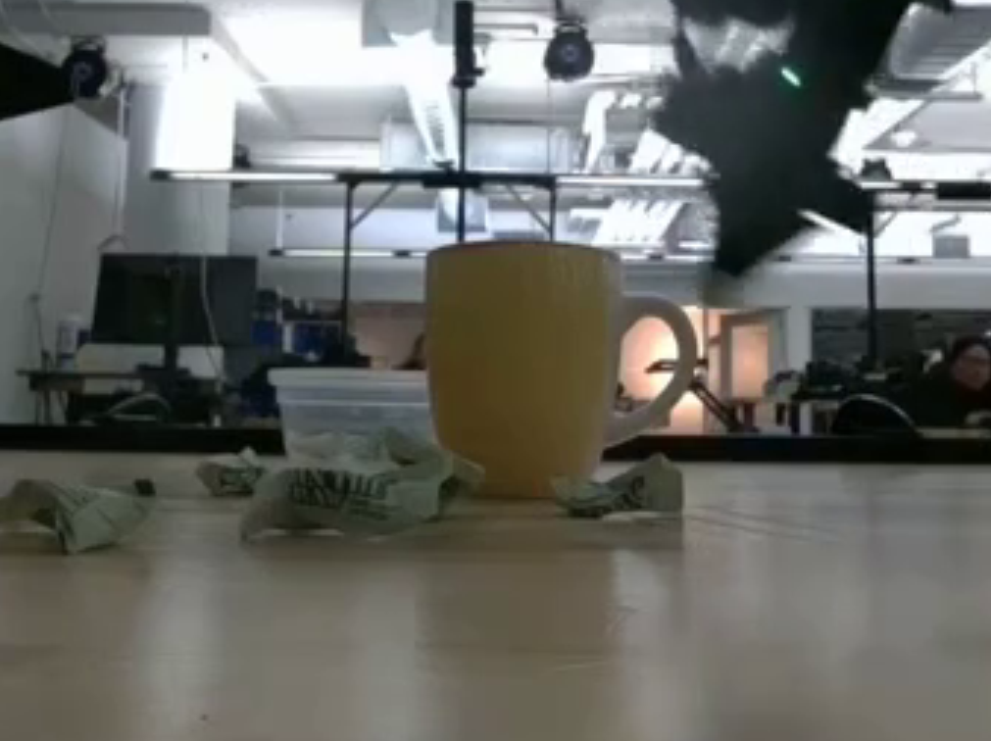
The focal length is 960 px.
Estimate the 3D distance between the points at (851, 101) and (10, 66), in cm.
42.4
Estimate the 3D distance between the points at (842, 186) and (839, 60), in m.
0.09
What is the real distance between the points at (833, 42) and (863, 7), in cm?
2.3
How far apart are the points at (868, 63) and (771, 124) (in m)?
0.06
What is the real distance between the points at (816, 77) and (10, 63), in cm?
40.1
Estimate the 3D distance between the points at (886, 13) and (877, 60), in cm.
2.6
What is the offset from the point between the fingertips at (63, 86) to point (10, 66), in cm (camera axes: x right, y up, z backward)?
-1.4, 0.4, 1.9
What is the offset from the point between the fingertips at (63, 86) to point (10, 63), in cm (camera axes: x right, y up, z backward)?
-1.4, 0.5, 1.9
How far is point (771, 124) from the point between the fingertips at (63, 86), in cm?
36.5
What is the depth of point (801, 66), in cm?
53.3
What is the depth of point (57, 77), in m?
0.42
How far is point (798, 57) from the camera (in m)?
0.53
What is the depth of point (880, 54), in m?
0.53
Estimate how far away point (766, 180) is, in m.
0.54
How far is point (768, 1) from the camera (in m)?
0.56
